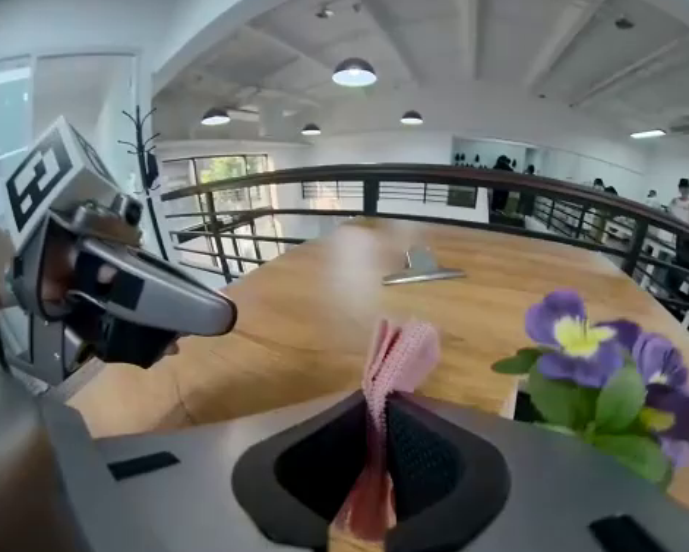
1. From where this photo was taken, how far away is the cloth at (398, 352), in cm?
Approximately 9.8 cm
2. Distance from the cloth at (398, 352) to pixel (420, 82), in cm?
Approximately 580.9 cm
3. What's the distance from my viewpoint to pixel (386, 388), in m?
Approximately 0.093 m
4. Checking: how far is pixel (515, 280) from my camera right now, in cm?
Approximately 36.5 cm
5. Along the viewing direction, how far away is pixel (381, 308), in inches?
Approximately 12.5 in
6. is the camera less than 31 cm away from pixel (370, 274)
No
